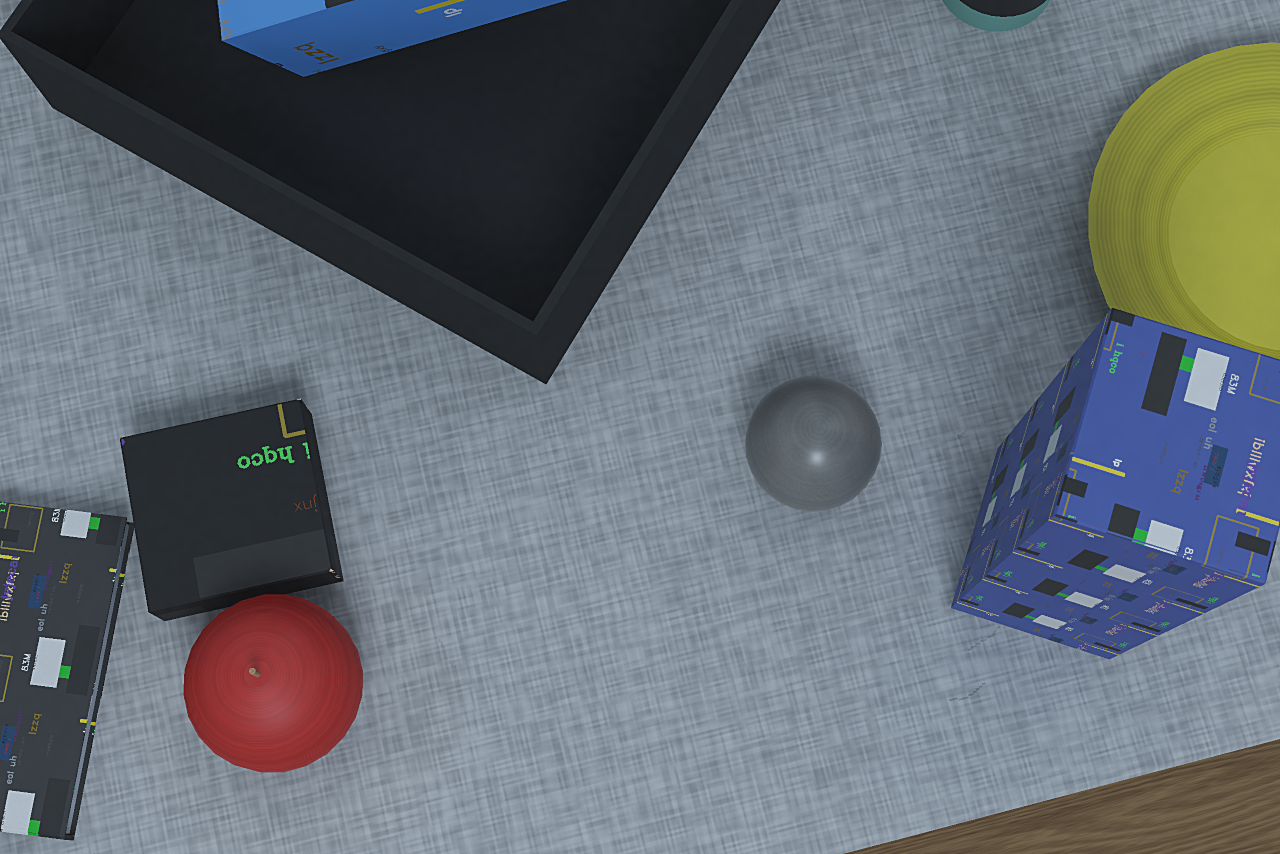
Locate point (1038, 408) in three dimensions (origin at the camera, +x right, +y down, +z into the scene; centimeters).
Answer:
(15.2, -0.7, 71.1)

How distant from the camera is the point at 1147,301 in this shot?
80.7 cm

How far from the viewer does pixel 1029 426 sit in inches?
28.35

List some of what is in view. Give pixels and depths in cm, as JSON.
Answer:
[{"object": "ball", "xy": [813, 443], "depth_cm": 74.7}]

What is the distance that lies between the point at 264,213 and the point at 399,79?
0.304ft

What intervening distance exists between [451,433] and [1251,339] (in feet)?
1.152

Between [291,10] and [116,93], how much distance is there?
0.080 m

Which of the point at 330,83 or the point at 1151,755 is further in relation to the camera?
the point at 330,83

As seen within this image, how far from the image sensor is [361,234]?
0.749 m

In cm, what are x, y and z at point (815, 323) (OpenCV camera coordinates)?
(7.7, -4.6, 81.8)

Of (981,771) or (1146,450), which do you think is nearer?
(1146,450)

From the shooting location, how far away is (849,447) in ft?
2.461

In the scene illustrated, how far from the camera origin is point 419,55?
2.774 ft

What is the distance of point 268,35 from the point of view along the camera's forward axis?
778 mm

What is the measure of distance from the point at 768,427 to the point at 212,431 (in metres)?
0.232

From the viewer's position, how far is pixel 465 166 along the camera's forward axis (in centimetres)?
83.3

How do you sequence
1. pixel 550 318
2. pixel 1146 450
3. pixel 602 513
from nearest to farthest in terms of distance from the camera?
pixel 1146 450 < pixel 550 318 < pixel 602 513

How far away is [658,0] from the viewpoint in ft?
2.795
